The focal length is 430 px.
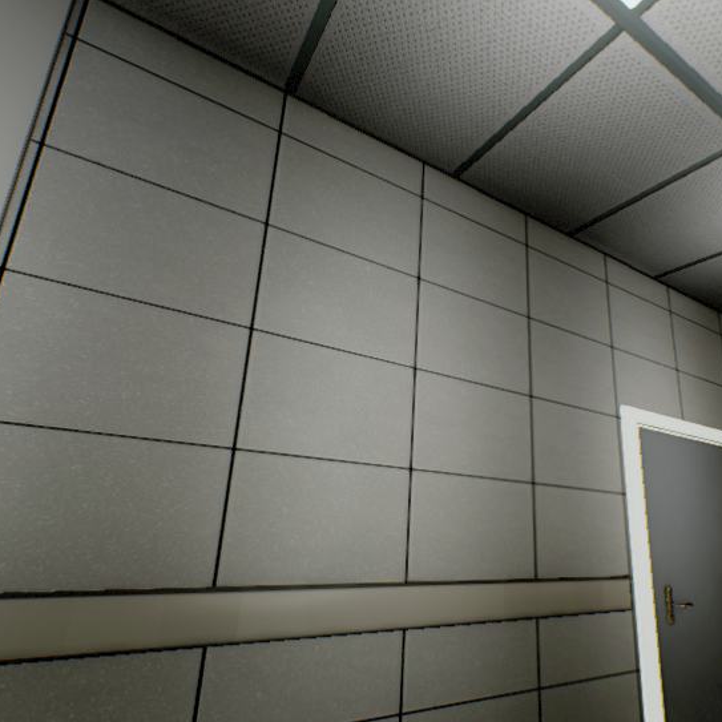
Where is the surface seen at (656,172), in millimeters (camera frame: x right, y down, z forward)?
(1590, -1010, 2376)

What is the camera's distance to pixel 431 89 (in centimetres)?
201

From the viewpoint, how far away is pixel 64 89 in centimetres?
160

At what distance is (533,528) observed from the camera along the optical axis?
223 cm

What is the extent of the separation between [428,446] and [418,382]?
0.31 m

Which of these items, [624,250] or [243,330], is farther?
[624,250]

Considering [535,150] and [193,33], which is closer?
[193,33]

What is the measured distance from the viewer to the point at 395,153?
7.76ft

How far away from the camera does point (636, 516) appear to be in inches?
104

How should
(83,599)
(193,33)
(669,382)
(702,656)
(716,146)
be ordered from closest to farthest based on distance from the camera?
(83,599)
(193,33)
(716,146)
(702,656)
(669,382)

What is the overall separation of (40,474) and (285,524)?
824mm

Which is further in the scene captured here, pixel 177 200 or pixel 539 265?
pixel 539 265

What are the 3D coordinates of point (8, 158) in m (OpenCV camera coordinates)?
(-1.17, -0.67, 1.43)

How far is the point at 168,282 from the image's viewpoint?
1.62 m

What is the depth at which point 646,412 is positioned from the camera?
9.67 feet

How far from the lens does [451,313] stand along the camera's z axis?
230cm

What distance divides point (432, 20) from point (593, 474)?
246 cm

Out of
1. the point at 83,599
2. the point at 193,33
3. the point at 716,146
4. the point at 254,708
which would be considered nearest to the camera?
the point at 83,599

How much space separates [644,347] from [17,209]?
368cm

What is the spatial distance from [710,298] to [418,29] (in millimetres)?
3379

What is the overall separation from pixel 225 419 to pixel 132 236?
0.76 meters

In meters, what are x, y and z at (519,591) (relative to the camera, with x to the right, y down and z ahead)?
(0.77, 1.12, 2.03)

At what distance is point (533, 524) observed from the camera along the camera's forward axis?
7.35 feet
